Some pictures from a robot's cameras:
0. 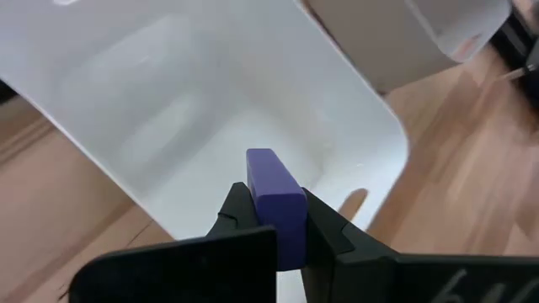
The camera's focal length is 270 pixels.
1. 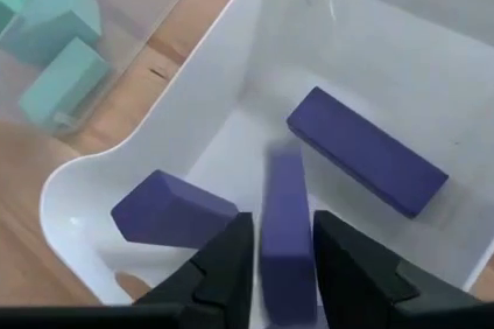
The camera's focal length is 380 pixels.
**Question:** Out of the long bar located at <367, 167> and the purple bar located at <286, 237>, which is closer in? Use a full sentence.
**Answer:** Out of the long bar located at <367, 167> and the purple bar located at <286, 237>, closest to the camera is the purple bar.

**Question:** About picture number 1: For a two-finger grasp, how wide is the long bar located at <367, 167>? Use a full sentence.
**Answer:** The long bar located at <367, 167> has a width of 26 mm.

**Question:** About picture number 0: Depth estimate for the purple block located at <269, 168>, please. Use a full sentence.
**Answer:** The estimated depth of the purple block located at <269, 168> from the camera is 97 mm.

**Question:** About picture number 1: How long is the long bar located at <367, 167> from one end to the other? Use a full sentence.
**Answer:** Based on the photo, the length of the long bar located at <367, 167> is estimated at 75 mm.

